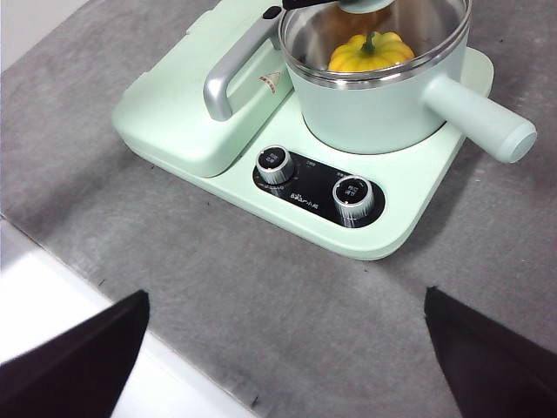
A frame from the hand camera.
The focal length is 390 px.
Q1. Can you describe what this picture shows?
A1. A pale green electric cooker with a pot holding a small yellow pumpkin-like item sits on a grey surface, with dark gripper fingers at the lower edges.

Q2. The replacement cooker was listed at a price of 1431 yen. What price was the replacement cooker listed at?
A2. It was listed at 1431 yen.

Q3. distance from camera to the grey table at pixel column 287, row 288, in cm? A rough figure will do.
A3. 37

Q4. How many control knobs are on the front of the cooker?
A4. There are two knobs.

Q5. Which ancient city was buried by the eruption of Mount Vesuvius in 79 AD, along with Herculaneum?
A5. Pompeii

